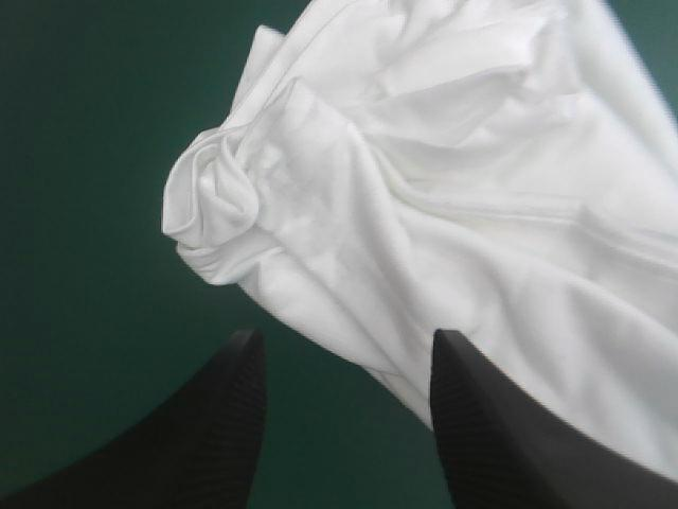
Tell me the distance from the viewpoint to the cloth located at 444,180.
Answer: 21.1 cm
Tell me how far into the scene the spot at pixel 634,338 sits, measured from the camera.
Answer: 18.3 cm
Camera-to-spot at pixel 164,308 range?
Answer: 28.0 cm
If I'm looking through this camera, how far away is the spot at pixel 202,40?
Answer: 28.1 cm
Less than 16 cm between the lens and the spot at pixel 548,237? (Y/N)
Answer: N
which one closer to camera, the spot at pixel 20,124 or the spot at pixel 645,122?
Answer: the spot at pixel 645,122
